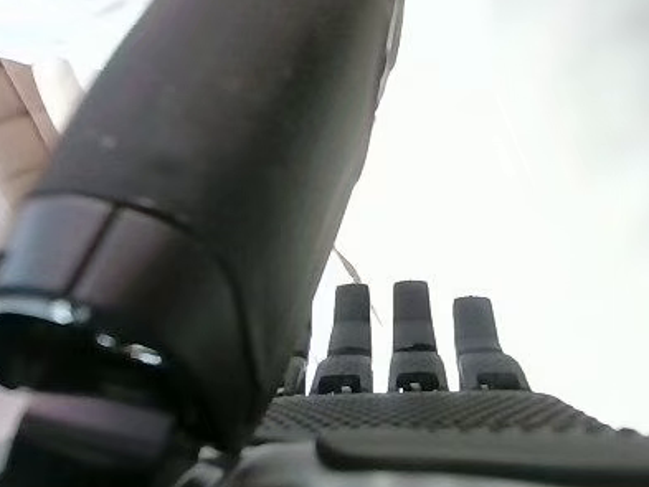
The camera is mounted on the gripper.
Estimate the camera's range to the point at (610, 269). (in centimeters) 36.6 cm.
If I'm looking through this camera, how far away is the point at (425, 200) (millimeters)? 433 mm.
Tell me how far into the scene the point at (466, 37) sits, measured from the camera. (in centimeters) 36.3 cm.
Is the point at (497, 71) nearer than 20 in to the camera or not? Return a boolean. True
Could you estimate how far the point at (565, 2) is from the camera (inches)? 13.1 in.
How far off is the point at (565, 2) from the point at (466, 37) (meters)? 0.065 m.
